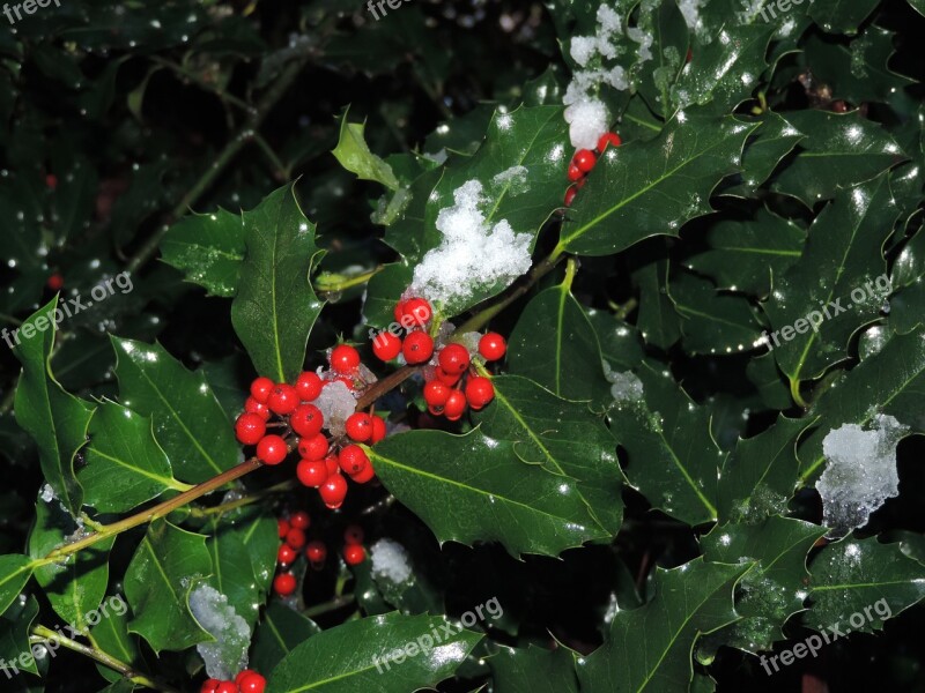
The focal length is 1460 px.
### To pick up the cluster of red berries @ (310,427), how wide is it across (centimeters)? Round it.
Maybe 4 cm.

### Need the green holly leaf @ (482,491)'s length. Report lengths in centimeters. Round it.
That's around 6 cm.

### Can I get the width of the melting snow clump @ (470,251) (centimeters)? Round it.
Around 3 cm across.

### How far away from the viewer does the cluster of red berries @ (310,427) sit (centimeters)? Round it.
Roughly 38 cm from the viewpoint.

